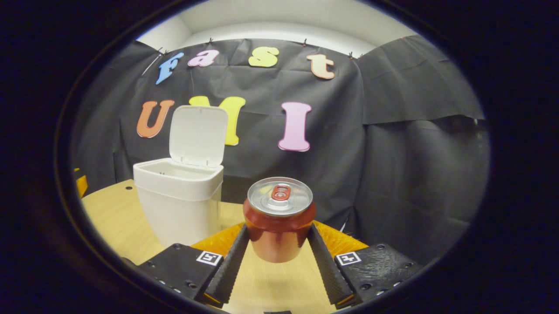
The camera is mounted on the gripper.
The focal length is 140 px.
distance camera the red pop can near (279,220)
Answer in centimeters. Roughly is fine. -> 9 centimeters
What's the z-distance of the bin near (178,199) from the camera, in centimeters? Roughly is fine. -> 20 centimeters
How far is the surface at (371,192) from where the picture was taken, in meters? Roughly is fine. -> 0.62 meters
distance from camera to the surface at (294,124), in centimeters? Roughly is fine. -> 71 centimeters
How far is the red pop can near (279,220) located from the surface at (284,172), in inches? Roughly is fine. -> 25 inches
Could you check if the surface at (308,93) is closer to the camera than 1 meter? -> yes
